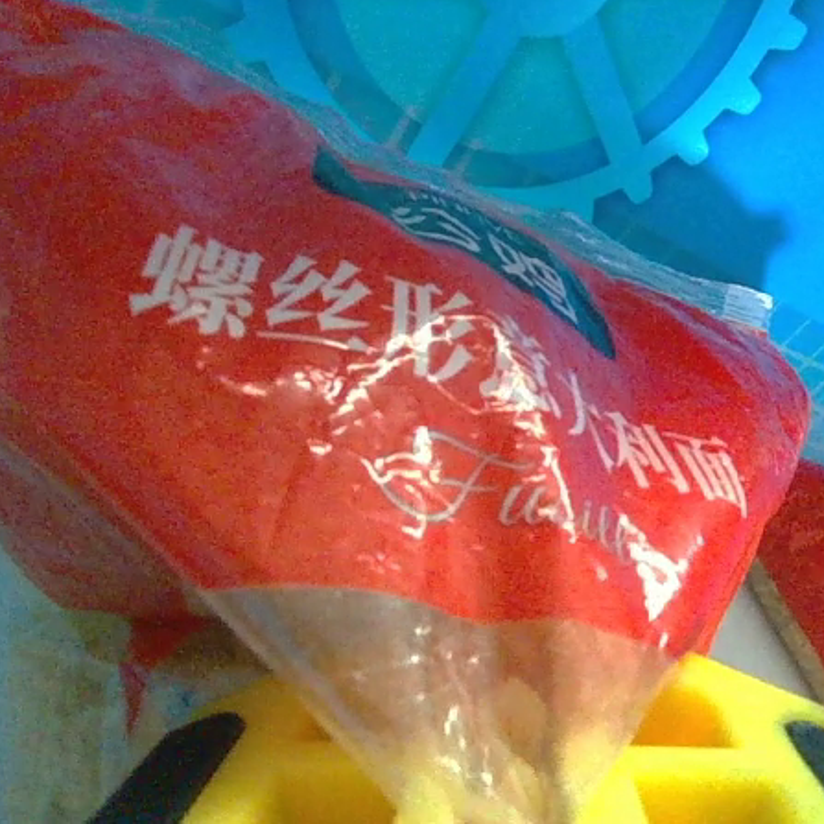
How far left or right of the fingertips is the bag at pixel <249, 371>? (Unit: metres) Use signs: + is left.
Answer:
0.023
